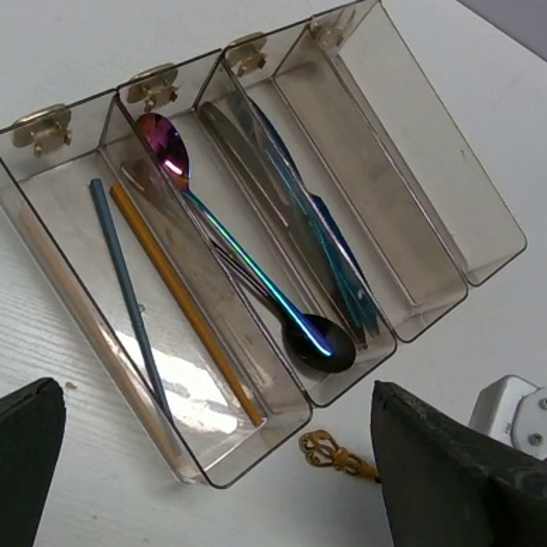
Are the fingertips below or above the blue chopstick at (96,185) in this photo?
below

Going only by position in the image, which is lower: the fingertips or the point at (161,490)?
the point at (161,490)

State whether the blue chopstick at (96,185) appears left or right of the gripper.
left

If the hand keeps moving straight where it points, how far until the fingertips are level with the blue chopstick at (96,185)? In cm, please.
approx. 22.4 centimeters

